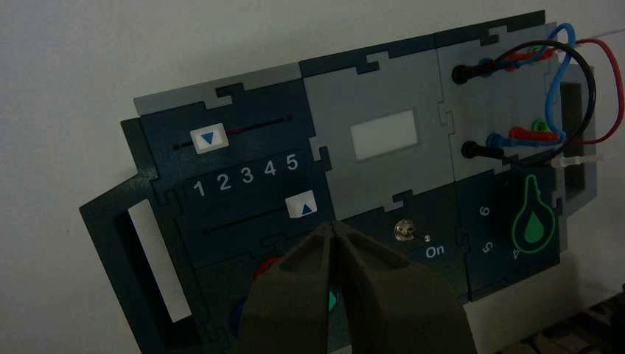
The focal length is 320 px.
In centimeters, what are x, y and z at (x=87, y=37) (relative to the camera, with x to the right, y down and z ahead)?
(-16.9, -10.6, 23.9)

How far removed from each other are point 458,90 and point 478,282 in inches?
6.33

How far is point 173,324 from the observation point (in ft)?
0.73

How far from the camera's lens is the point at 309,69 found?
20.2 cm

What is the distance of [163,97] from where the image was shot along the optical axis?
18.2cm

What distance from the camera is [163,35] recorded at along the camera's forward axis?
0.25 metres

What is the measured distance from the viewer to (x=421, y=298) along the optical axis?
0.242ft

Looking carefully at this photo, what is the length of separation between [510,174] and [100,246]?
0.30m

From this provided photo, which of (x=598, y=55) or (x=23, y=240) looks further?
(x=598, y=55)

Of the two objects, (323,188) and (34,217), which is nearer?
(323,188)

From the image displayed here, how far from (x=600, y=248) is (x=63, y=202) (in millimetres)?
625

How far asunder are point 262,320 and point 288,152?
14.5 centimetres

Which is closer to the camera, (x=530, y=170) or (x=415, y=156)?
(x=415, y=156)

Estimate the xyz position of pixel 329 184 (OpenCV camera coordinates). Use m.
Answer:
(0.012, 0.004, 0.218)

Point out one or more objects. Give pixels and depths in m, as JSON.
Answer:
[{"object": "twin cap", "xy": [208, 138], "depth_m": 0.178}, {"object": "bottom slider", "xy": [301, 206], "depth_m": 0.200}]

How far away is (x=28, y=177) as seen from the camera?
0.803 ft

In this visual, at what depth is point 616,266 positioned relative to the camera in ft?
1.47

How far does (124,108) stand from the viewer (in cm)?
25.3
